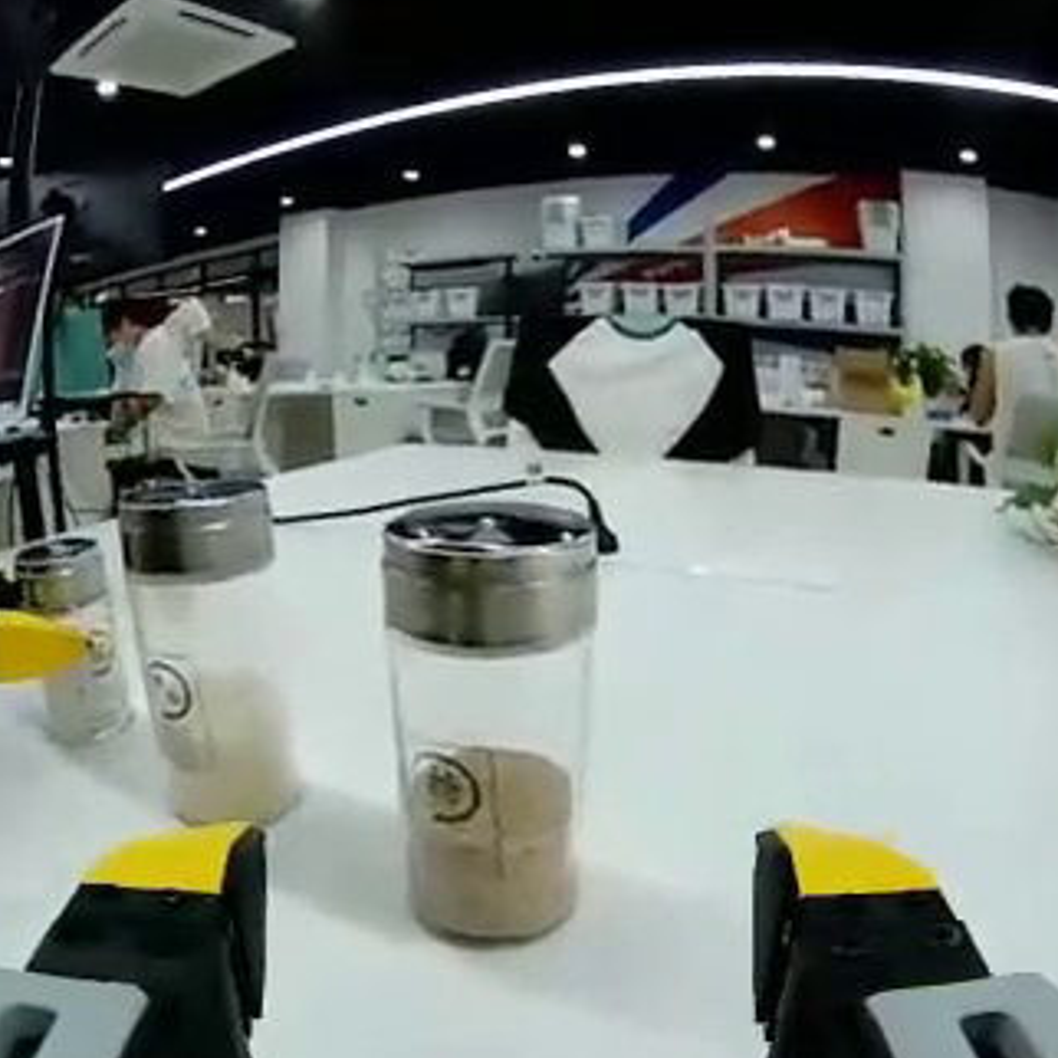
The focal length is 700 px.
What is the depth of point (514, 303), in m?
3.85
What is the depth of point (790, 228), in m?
4.56
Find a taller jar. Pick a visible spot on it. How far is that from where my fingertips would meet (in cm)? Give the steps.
Where the fingertips would meet: at (566, 807), depth ≈ 12.8 cm
Taller jar: at (491, 717), depth ≈ 15.8 cm
Forward = object depth - fingertip depth = 15.8 - 12.8 = 3.0 cm
Right of the fingertips ≈ -1.5 cm
Down from the fingertips ≈ -1.0 cm
Straight-line distance = sqrt(forward^2 + right^2 + down^2) = sqrt(3.0^2 + (-1.5)^2 + (-1.0)^2) = 3.5 cm
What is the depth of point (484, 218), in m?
5.29
